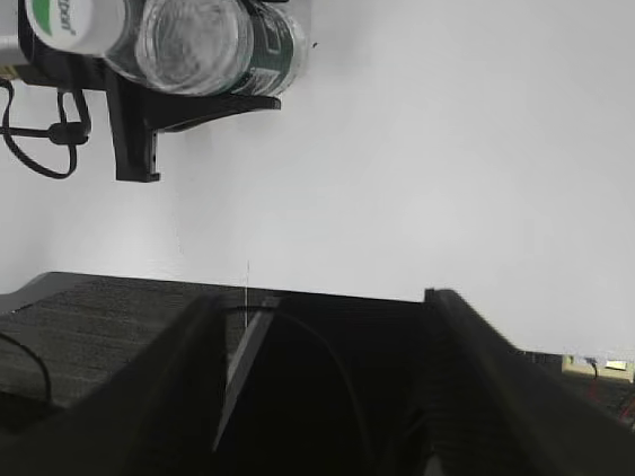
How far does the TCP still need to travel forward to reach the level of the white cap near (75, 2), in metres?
0.12
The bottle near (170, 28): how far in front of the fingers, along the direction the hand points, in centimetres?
16
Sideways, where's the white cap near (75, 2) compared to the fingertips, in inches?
left by 3
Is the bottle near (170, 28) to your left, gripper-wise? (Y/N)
Y
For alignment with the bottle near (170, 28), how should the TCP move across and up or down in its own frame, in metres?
left by 0.06, then up by 0.05
